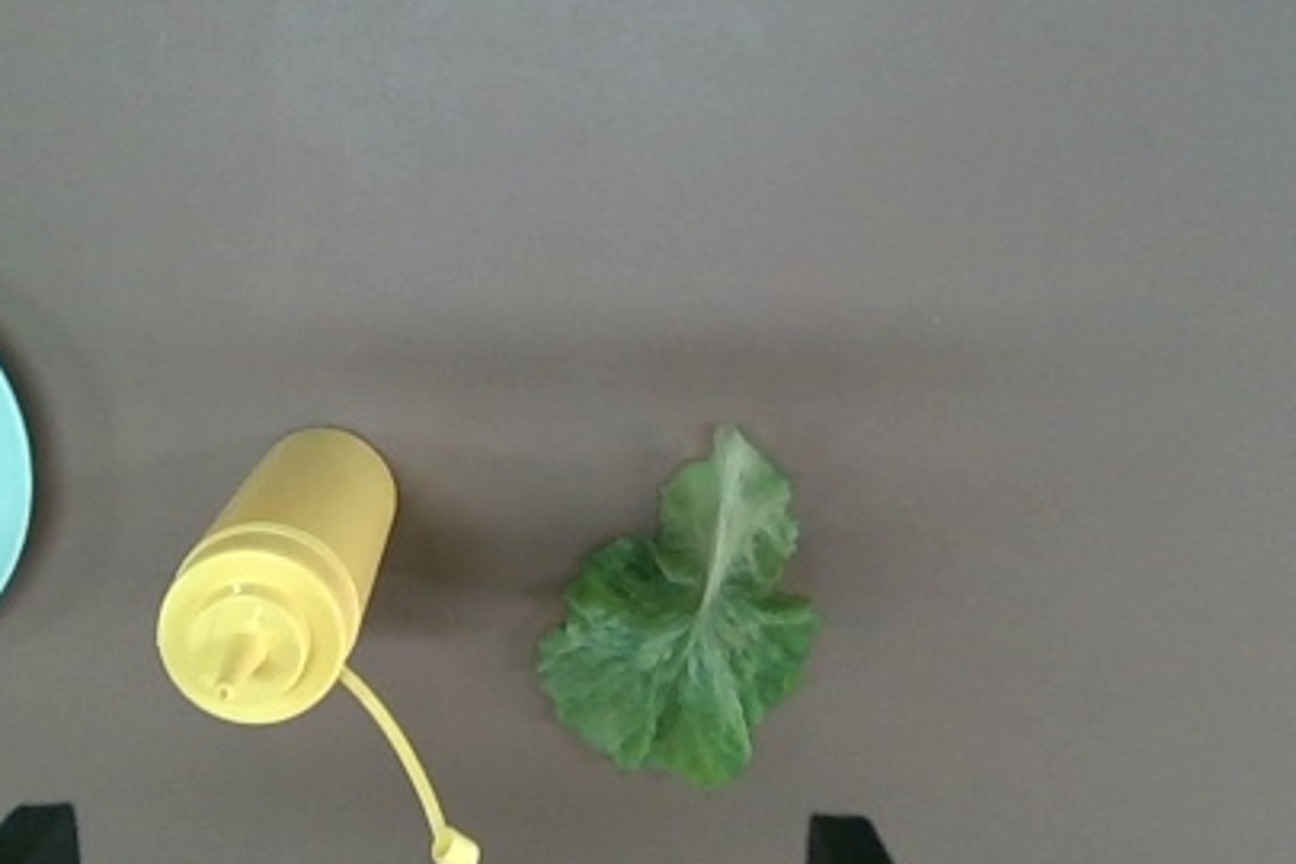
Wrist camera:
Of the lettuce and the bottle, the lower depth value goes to the bottle.
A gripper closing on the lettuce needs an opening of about 0.111 metres.
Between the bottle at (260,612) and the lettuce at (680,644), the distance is 0.231 metres.
